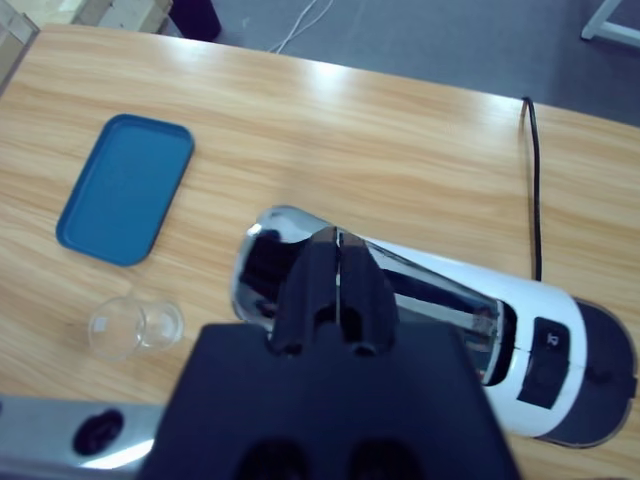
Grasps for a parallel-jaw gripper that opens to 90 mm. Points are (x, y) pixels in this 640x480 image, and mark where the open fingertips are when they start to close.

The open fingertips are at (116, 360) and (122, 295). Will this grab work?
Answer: Yes

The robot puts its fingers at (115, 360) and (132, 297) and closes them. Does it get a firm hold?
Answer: Yes

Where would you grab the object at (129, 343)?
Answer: [[132, 364], [142, 296]]

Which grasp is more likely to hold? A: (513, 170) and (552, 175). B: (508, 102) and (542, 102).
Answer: A

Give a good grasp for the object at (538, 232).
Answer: [[522, 180], [542, 181]]

